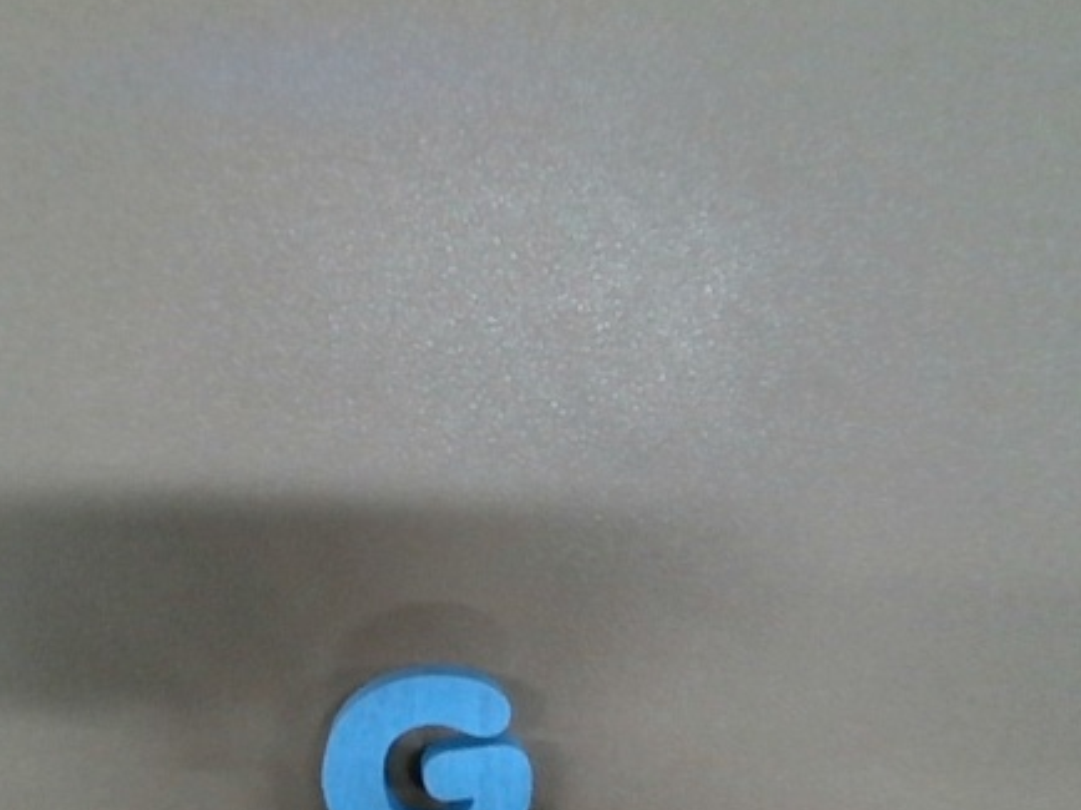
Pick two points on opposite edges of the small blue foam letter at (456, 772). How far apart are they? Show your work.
Actual size ≈ 3.1 cm
Edge pixels: (322, 772), (531, 772)
Apparent size = 531 - 322 = 209 px
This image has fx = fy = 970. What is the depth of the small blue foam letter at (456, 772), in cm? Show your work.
Depth = focal length × actual size / apparent size = 970 × 3.1 / 209 = 14.4 cm
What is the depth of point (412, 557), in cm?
14.7
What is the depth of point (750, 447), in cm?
15.0
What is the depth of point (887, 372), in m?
0.150
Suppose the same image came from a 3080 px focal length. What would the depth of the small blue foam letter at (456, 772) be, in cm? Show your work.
Depth = focal length × actual size / apparent size = 3080 × 3.1 / 209 = 45.7 cm
